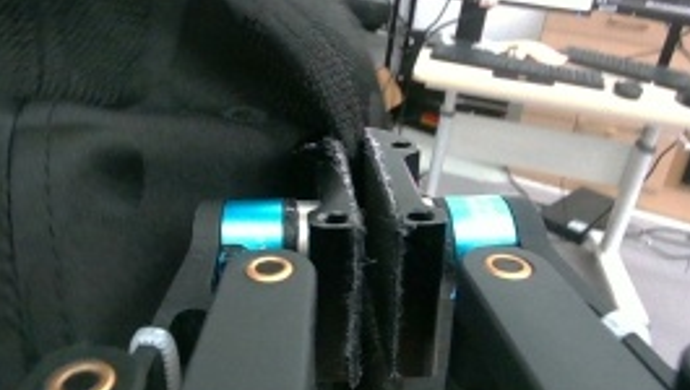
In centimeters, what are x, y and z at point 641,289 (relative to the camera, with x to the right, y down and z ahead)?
(97.0, 30.8, 198.1)

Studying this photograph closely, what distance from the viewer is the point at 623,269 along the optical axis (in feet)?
6.165

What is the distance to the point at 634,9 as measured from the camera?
1615 millimetres

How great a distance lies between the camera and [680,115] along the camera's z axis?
1.359m

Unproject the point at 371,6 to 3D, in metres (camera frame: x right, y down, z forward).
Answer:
(0.131, -0.983, 2.902)

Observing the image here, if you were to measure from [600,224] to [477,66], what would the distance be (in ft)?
2.866

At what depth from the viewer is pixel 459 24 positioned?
1677 millimetres

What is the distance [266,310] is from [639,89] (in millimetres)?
1593

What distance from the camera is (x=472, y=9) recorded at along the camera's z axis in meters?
1.651

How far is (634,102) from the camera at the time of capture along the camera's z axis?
4.618 ft

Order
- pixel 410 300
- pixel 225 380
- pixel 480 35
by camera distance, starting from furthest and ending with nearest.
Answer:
pixel 480 35, pixel 410 300, pixel 225 380

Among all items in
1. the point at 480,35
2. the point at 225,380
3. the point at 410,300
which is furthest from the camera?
the point at 480,35

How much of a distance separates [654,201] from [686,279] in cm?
46.8

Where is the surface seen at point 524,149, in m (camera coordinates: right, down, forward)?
(0.568, -0.149, 1.861)

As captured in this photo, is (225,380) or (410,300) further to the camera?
(410,300)

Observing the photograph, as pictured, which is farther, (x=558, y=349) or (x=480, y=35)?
(x=480, y=35)

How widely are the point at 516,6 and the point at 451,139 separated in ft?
1.564

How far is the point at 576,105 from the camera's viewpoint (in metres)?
1.375

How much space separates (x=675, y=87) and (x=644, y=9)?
26.7 centimetres

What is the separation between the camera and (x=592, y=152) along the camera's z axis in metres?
1.805

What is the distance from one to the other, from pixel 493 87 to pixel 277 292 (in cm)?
141.8

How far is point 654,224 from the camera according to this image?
2.414 m
